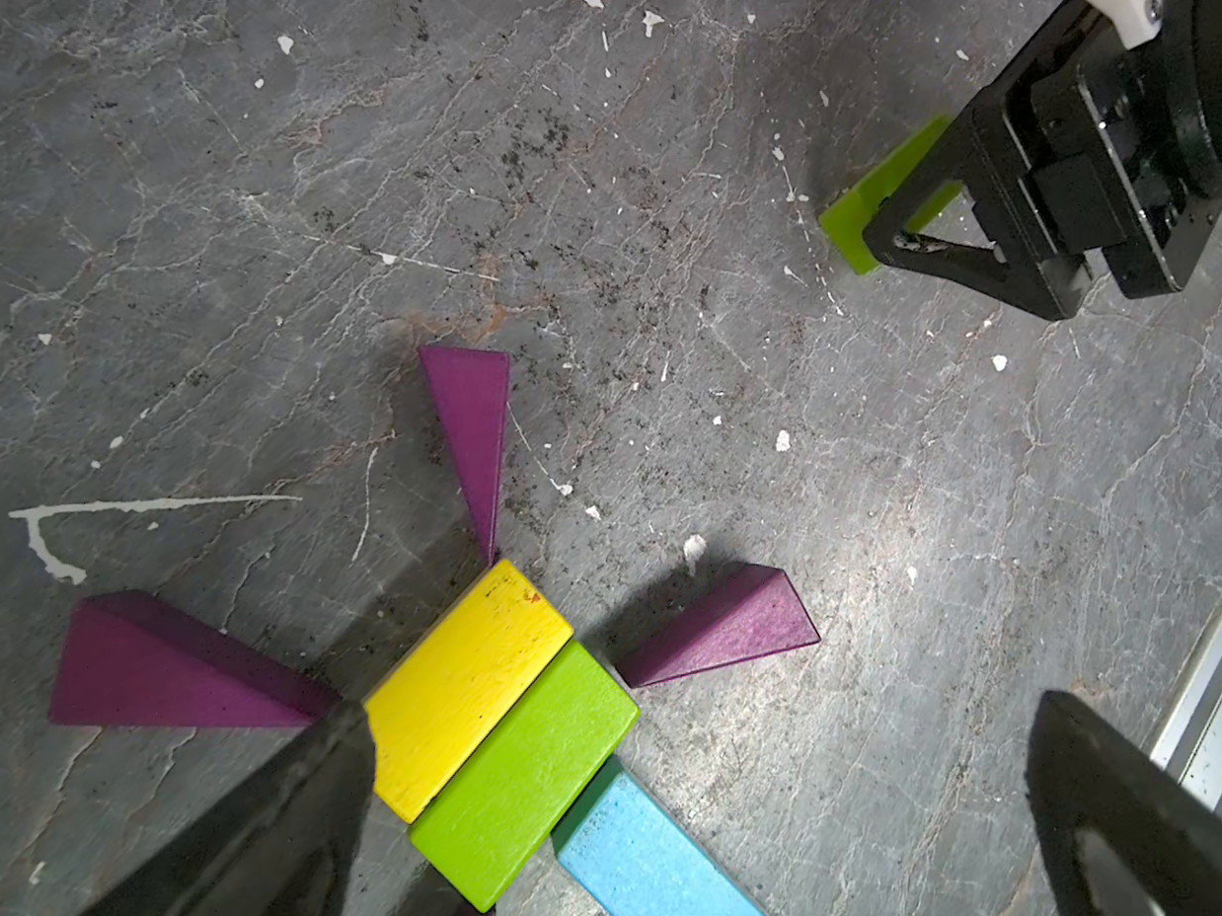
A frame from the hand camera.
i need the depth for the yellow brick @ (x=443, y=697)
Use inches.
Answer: 7.0
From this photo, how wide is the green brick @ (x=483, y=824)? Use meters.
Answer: 0.029
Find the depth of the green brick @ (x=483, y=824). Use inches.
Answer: 6.9
